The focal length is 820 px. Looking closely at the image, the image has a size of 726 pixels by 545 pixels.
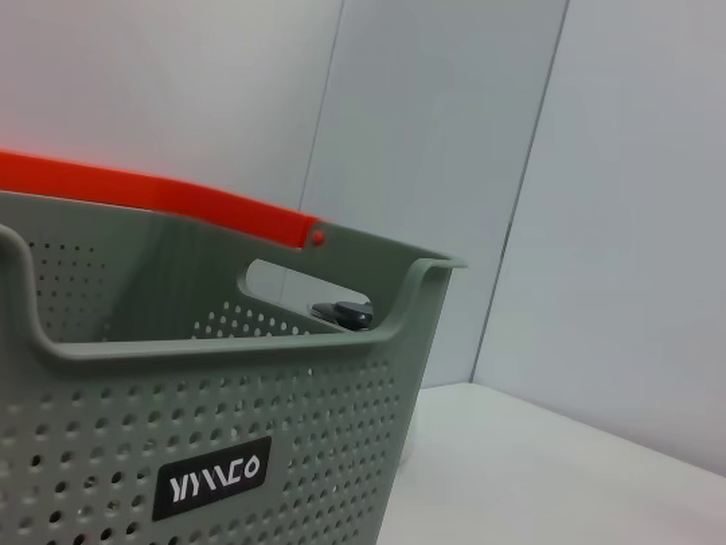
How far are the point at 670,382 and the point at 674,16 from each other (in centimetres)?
40.6

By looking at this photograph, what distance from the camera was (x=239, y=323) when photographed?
21.87 inches

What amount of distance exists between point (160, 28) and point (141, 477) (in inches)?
14.08

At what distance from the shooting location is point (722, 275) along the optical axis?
89.6 cm

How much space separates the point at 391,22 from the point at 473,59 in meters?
0.150

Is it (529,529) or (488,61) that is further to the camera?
(488,61)

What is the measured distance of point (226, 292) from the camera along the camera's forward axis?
562mm

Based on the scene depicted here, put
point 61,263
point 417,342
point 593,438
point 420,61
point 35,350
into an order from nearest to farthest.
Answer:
point 35,350
point 417,342
point 61,263
point 420,61
point 593,438

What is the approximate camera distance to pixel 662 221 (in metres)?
0.928

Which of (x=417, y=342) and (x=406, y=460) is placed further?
(x=406, y=460)

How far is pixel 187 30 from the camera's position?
1.862 ft

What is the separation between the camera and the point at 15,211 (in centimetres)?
49.2

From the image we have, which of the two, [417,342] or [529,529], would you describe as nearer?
[417,342]

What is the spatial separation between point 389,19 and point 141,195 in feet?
0.984

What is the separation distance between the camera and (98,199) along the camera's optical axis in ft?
1.755

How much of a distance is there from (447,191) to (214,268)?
14.98 inches

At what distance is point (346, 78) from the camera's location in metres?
0.707

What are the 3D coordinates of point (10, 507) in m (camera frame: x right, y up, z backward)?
(-0.107, -0.072, -0.250)

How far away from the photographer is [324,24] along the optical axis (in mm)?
669

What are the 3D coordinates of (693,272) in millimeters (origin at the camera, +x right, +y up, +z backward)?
(362, 0, -912)

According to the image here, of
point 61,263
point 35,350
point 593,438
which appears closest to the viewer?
point 35,350

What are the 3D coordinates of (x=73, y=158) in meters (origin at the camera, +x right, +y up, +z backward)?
(-0.186, 0.073, -0.527)

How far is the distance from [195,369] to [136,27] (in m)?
0.324
